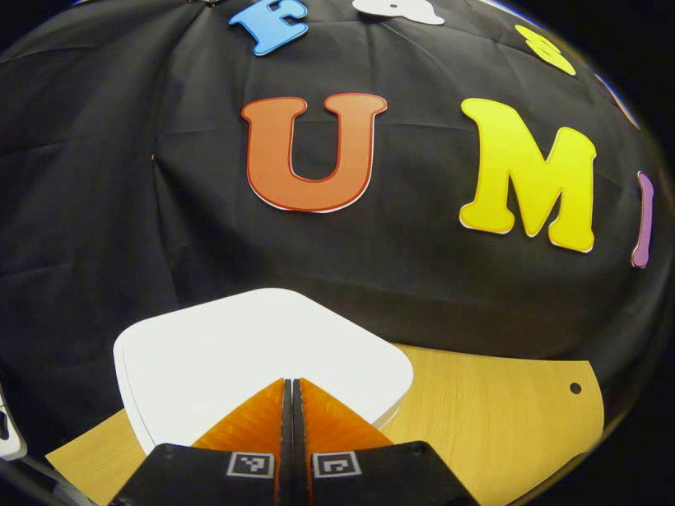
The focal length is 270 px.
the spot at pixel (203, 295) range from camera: 62 cm
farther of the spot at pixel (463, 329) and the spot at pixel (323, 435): the spot at pixel (463, 329)
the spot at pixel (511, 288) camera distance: 43 cm
